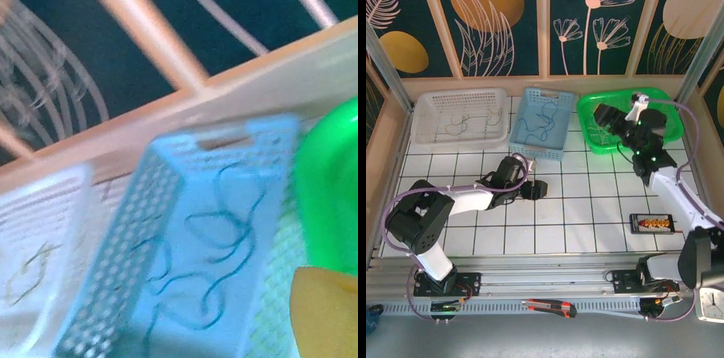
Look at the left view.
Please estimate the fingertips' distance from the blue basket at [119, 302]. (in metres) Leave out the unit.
0.416
